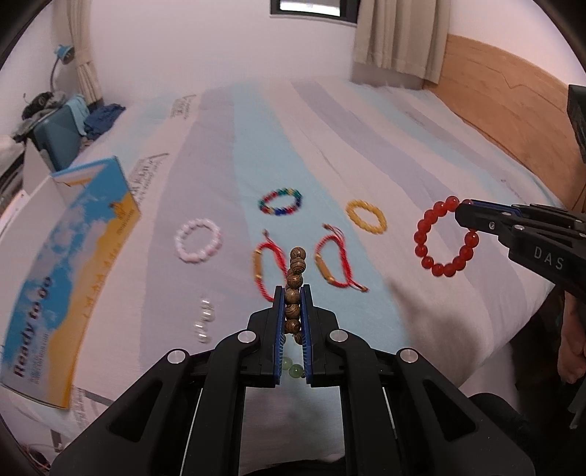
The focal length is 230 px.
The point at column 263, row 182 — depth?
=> 39.6 centimetres
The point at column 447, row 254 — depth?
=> 29.6 centimetres
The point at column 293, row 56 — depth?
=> 91.3 centimetres
